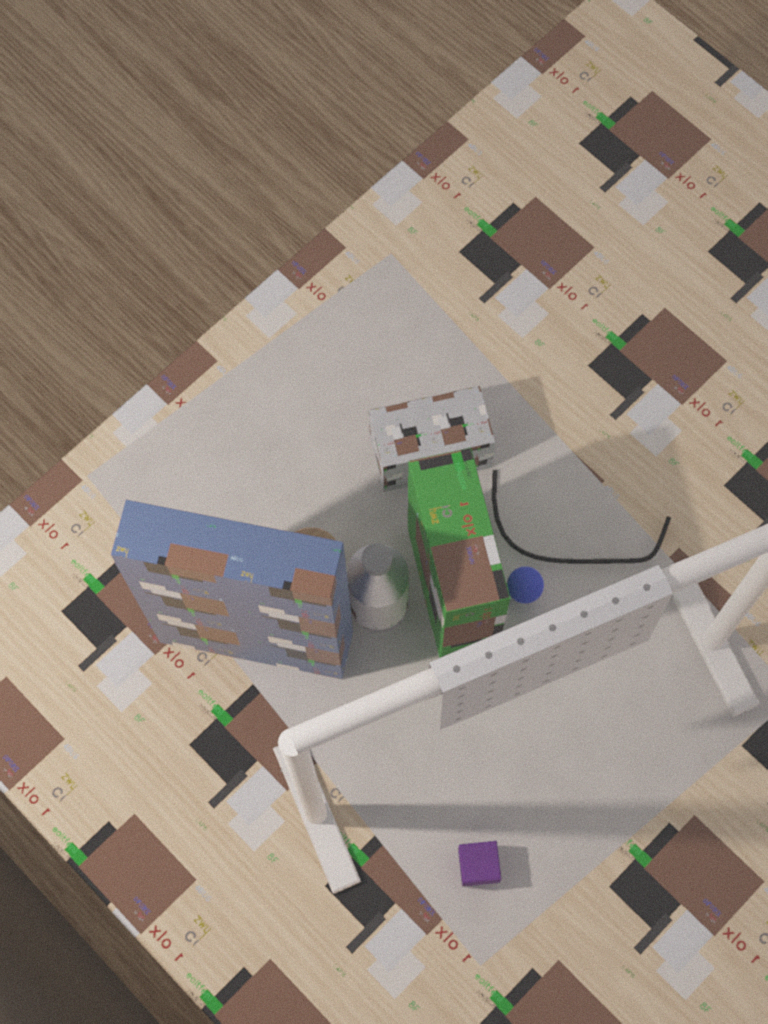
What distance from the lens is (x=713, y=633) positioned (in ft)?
5.397

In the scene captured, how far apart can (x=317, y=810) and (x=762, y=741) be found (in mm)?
476

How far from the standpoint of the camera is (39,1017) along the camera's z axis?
5.030 feet

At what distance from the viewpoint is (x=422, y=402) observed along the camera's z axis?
171.7 cm

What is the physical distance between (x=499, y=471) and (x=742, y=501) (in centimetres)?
26.8

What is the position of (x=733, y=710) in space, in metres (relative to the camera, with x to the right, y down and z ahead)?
(0.364, 0.207, 1.674)

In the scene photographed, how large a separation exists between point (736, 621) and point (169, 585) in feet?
1.823

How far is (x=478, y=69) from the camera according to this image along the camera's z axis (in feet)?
9.662

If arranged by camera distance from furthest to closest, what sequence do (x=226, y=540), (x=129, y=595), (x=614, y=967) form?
(x=129, y=595) → (x=614, y=967) → (x=226, y=540)

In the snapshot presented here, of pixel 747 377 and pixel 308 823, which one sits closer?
pixel 308 823

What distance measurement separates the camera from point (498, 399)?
1.802 metres

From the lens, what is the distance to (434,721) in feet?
5.525

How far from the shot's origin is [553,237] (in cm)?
186.8

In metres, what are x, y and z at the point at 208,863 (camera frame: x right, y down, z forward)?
(-0.179, 0.359, 1.639)

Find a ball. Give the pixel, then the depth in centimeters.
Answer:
[525, 584], 169.1 centimeters

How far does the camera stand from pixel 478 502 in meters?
1.541

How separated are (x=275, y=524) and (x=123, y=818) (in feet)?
1.155

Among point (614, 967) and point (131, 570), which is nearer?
point (131, 570)
